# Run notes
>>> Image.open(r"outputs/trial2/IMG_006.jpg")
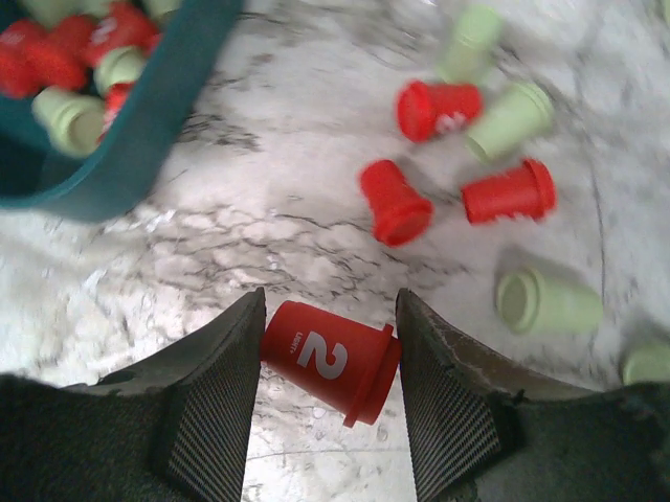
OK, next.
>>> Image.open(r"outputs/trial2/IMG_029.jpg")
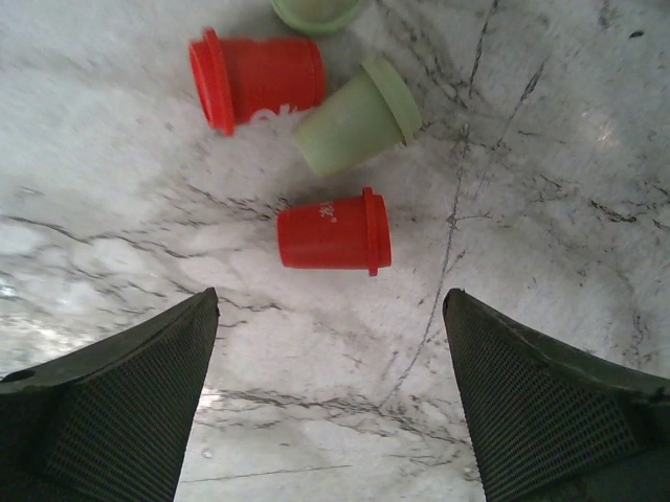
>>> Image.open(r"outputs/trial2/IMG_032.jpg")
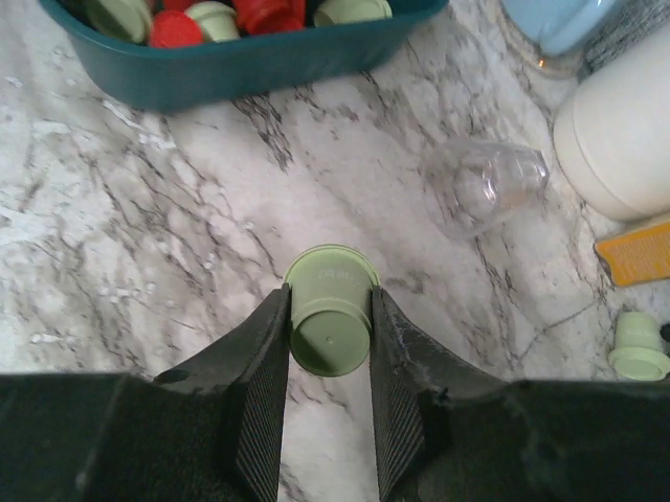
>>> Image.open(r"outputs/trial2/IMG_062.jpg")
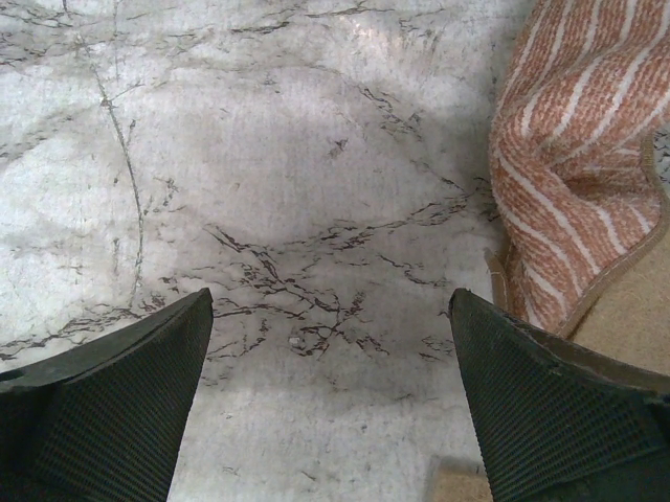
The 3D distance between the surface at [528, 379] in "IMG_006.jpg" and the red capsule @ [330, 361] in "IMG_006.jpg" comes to 68 mm.
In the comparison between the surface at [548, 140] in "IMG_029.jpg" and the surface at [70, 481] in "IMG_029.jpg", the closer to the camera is the surface at [70, 481] in "IMG_029.jpg".
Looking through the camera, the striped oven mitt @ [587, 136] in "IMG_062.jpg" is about 150 mm away.
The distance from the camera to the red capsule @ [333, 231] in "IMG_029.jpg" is 159 mm.
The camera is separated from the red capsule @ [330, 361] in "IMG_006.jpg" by 129 mm.
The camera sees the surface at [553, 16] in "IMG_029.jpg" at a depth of 179 mm.
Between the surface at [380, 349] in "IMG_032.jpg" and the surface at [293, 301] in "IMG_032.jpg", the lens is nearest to the surface at [380, 349] in "IMG_032.jpg".
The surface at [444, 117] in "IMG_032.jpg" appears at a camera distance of 333 mm.
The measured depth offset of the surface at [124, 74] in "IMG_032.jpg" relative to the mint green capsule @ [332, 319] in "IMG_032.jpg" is 78 mm.
